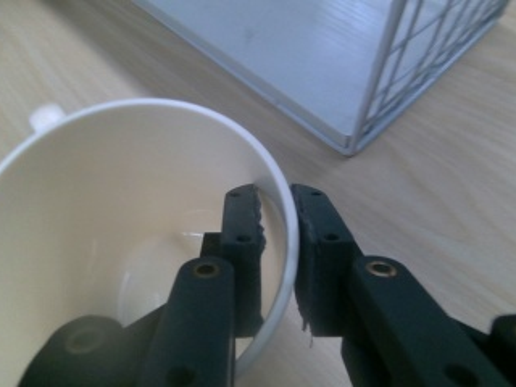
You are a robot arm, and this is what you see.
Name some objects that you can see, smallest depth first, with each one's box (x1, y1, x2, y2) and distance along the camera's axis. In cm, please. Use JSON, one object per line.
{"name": "black plastic part", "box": [350, 256, 510, 387], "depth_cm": 6.2}
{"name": "black plastic part", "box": [139, 258, 235, 387], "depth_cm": 6.3}
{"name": "black plastic part", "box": [292, 184, 363, 337], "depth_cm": 9.2}
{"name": "black plastic part", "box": [202, 184, 266, 337], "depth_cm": 9.6}
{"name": "silver metal mesh basket", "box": [135, 0, 508, 155], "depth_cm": 20.6}

